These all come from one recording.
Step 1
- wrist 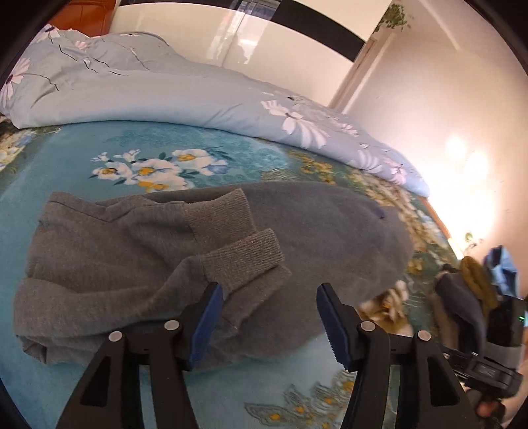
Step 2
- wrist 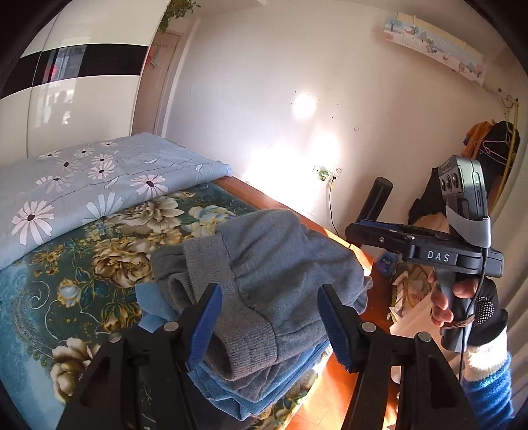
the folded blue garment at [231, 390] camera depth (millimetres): 129
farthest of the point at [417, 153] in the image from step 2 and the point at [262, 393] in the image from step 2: point at [417, 153] in the image from step 2
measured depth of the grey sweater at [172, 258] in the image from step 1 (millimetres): 156
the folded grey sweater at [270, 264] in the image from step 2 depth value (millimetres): 204
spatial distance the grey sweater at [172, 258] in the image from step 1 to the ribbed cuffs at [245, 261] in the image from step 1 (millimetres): 64
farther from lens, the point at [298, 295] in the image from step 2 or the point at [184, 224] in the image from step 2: point at [184, 224] in the image from step 2
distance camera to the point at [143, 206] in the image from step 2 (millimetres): 603
